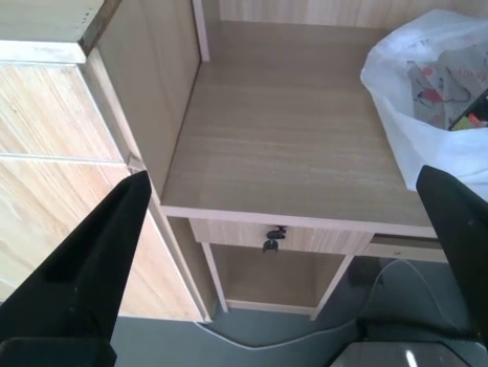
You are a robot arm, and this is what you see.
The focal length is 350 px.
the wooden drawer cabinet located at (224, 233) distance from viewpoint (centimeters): 55.9
